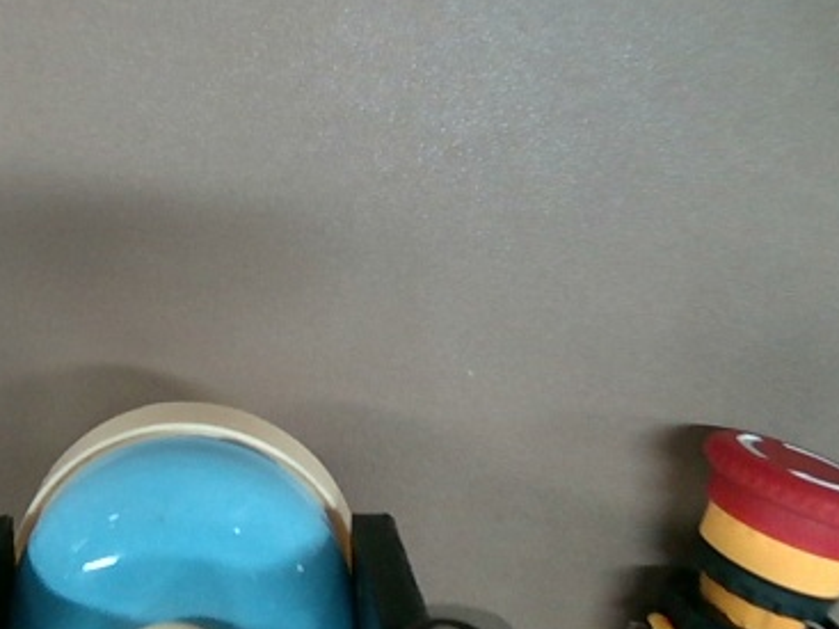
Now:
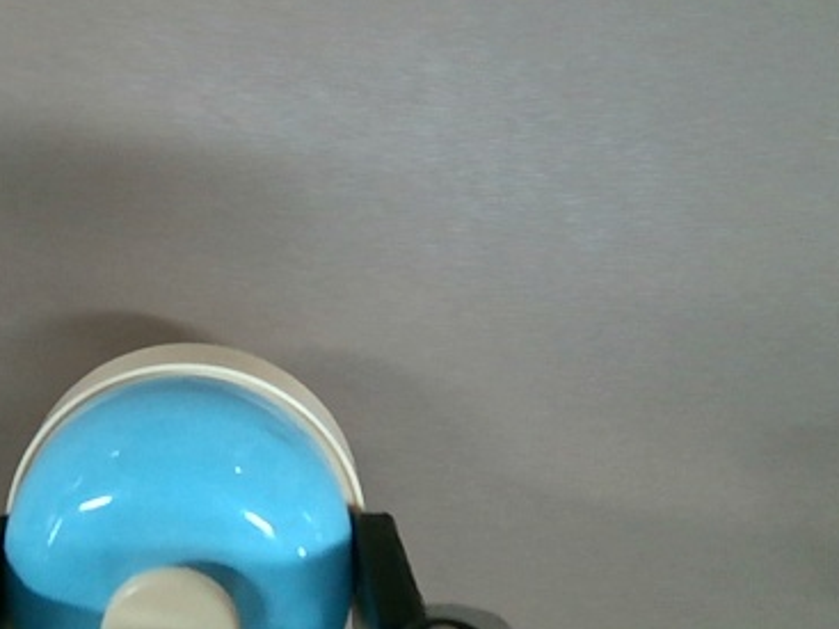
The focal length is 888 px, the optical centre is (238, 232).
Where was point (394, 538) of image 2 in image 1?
on the gripper
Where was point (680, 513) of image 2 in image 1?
[720, 46]
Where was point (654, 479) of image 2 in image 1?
[693, 9]
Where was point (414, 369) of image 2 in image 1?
out of view
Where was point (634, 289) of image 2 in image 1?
out of view
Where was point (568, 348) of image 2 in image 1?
out of view
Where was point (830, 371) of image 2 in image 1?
out of view
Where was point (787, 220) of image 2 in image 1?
out of view
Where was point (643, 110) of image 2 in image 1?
out of view
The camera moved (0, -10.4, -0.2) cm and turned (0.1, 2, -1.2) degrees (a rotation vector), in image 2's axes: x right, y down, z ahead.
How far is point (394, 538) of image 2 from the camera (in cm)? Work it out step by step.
Match in image 1: it moves with the camera, so can't triangulate
Depth by eye ≈ 14.4 cm
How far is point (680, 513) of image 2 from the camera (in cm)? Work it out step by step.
Match in image 1: (720, 46)
Lens distortion: small
Without the rotation = (720, 46) rotated by (-0.1, -2, 1.2) degrees = (684, 61)
Shift in y = 61 − 513 = -452 px
Pixels from centre = 61 − 232 = -171 px
Depth = (focal length × move down − pixels from centre × move ahead) ÷ shift = (888 × (-10.4) − (-171) × (-0.2)) ÷ (-452) = (-9235.2 − 34.2) ÷ (-452) = -9269.4 ÷ (-452) = 20.5 cm
